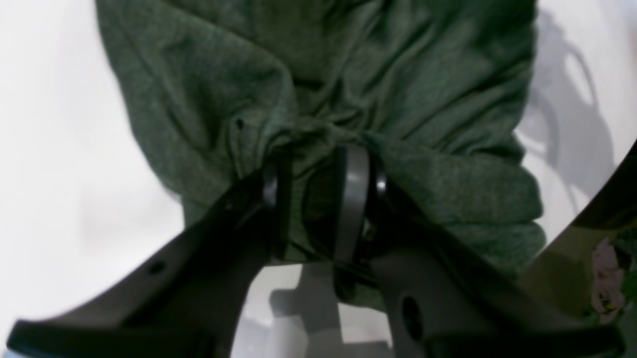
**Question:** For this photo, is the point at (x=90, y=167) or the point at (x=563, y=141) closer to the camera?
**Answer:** the point at (x=90, y=167)

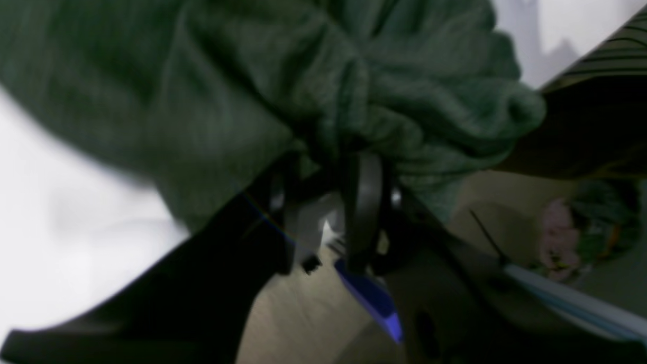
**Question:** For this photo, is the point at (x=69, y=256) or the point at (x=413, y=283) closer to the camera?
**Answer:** the point at (x=413, y=283)

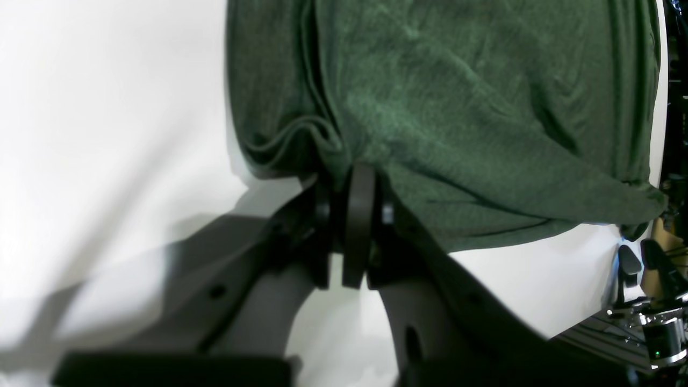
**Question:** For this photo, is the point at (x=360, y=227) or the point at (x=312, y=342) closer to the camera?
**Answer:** the point at (x=360, y=227)

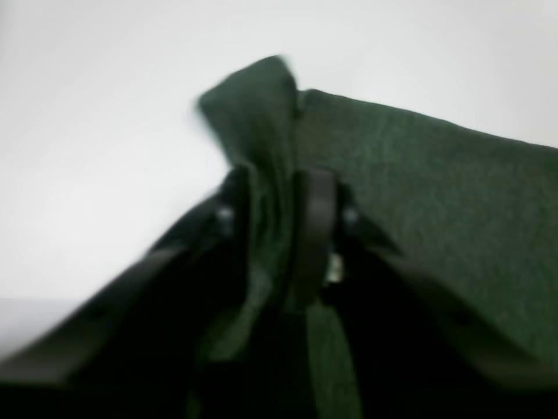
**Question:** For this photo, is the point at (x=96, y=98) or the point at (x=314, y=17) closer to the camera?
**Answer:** the point at (x=96, y=98)

